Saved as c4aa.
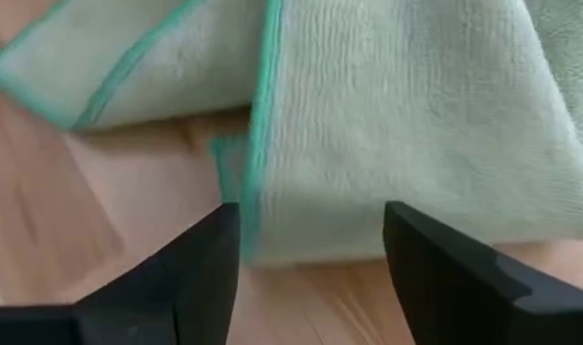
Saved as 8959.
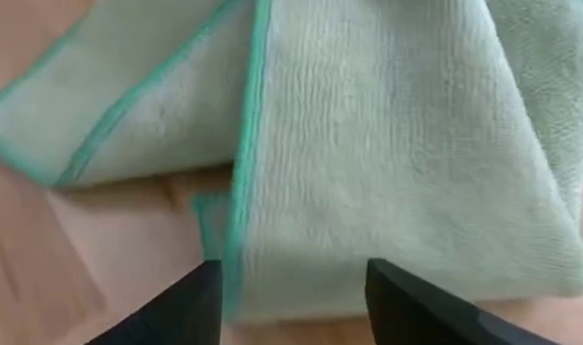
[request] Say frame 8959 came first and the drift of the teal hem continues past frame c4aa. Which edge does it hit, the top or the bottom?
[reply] the top
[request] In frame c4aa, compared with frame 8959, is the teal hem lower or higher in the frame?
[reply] higher
